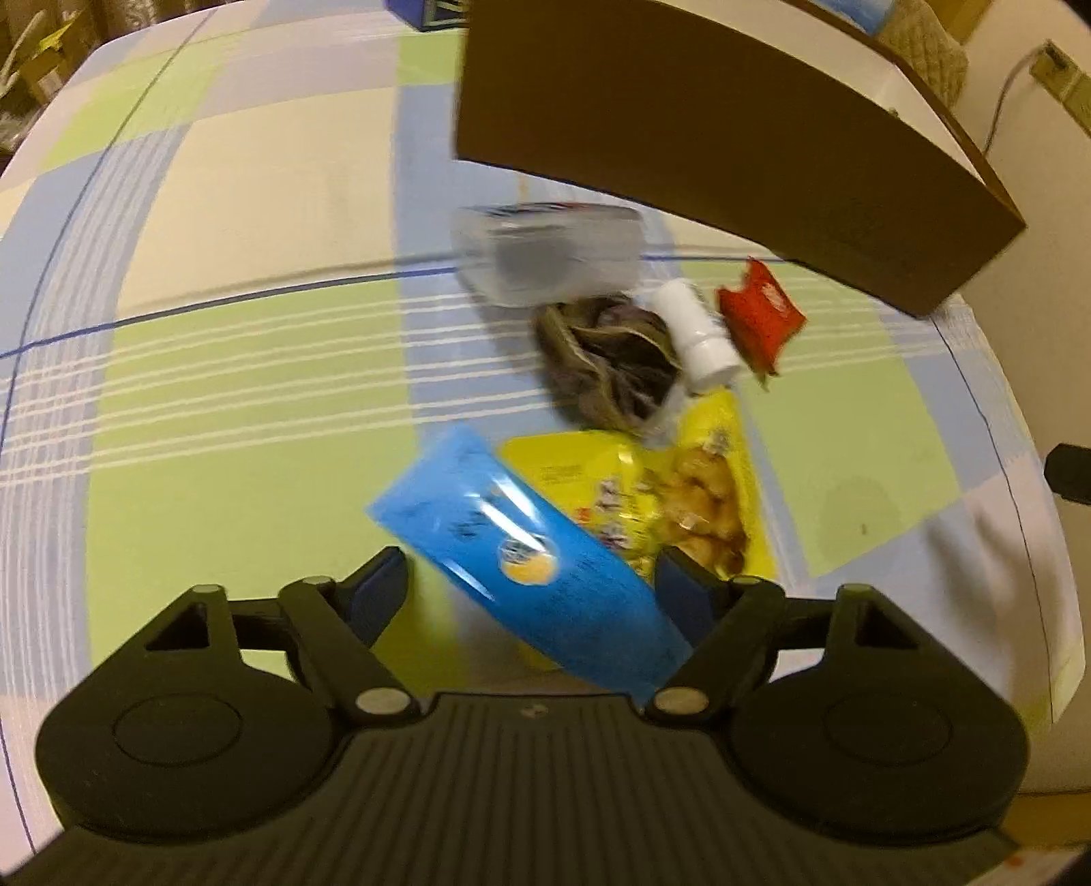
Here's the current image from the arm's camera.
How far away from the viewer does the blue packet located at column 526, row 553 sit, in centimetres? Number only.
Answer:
15.2
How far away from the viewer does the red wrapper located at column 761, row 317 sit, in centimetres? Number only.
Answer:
21.6
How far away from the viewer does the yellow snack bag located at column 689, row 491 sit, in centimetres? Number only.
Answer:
17.5
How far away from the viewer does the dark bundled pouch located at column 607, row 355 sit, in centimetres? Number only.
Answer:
17.1
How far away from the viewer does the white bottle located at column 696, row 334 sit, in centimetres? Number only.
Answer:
20.3
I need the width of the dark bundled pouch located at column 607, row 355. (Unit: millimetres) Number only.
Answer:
46
